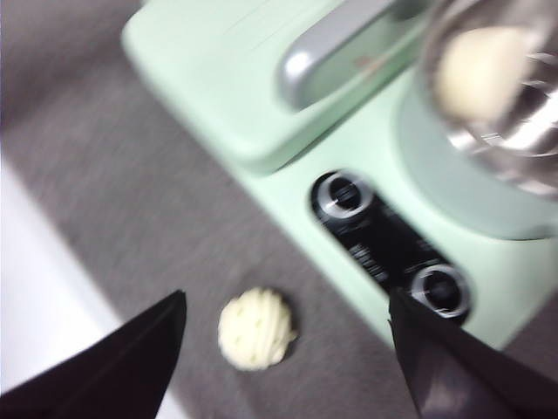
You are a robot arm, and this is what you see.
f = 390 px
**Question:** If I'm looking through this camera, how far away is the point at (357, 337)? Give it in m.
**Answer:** 0.305 m

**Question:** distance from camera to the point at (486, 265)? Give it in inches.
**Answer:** 10.3 in

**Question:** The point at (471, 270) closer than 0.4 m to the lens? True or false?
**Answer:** true

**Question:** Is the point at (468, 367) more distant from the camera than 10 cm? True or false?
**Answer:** false

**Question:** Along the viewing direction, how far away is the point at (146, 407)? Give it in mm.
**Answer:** 97 mm

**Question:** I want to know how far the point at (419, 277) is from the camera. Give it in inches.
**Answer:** 9.6 in

